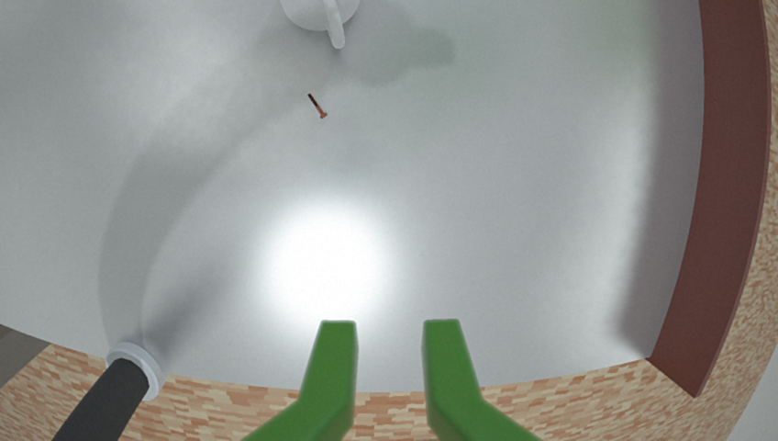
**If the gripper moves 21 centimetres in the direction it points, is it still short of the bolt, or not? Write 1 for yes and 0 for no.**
1

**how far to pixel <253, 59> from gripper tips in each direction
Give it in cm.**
Left by 13.8 centimetres, up by 4.6 centimetres, forward by 29.8 centimetres.

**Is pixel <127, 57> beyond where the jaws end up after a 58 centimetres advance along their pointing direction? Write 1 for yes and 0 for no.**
0

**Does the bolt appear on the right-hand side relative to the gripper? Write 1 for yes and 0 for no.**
0

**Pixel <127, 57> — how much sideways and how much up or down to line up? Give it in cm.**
Left by 29.6 centimetres, up by 7.6 centimetres.

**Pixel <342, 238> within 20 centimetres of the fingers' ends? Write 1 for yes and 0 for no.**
0

